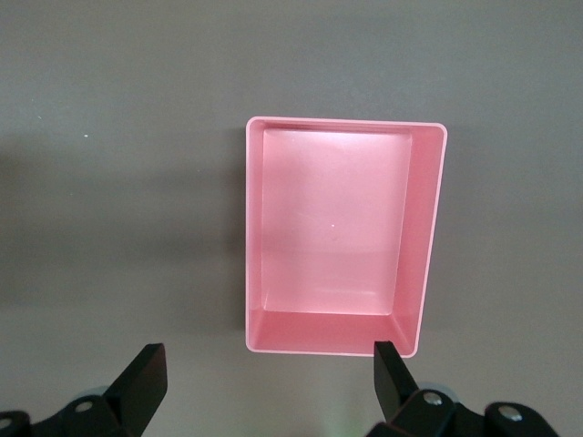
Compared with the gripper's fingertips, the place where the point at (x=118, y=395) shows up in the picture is lower.
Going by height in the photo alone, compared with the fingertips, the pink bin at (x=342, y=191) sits higher.
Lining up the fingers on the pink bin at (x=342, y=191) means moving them 90 mm to the right and 59 mm up.
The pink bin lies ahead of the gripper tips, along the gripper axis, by 382 mm.
